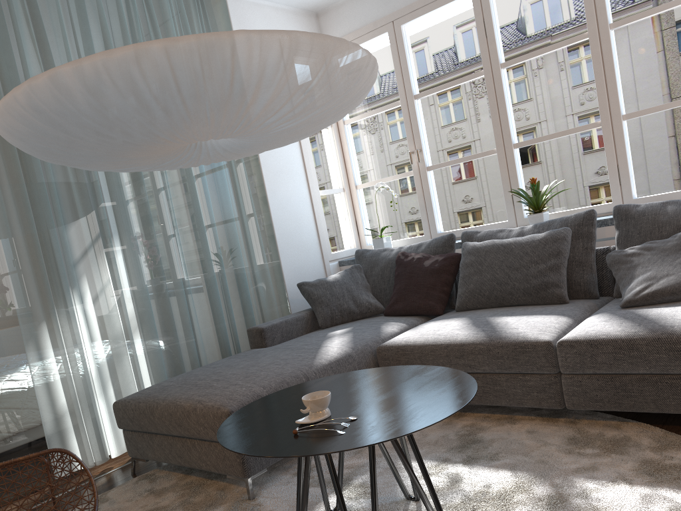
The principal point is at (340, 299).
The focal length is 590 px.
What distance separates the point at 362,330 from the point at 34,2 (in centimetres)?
247

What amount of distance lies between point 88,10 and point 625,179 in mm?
3268

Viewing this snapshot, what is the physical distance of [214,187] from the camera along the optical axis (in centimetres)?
385

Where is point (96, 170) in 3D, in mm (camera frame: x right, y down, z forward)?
(-1033, -550, 2493)

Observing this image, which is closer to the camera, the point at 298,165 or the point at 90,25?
the point at 90,25

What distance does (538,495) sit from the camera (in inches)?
79.2

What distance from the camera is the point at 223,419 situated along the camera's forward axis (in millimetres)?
2407

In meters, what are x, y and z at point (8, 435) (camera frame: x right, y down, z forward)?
(-1.59, 0.65, 2.81)

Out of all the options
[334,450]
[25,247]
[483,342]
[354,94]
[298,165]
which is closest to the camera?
[334,450]

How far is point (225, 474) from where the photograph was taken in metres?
2.53

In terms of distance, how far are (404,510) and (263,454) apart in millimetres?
747

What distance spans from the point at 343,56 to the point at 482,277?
1.75 metres

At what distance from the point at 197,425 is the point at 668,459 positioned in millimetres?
1832

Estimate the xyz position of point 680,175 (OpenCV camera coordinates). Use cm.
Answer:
(2897, -1059, 5008)

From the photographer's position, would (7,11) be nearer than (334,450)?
No

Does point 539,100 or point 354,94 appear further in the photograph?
point 539,100

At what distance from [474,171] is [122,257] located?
2449 inches

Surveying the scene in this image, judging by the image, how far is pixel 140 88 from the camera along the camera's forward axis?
1.73 m

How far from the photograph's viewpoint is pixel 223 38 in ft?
5.52

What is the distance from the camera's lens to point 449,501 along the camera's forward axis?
82.5 inches

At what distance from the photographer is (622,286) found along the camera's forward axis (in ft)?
9.23

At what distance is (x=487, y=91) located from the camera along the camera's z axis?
3.99 metres

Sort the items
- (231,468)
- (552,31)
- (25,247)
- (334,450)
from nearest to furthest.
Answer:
(334,450)
(231,468)
(25,247)
(552,31)
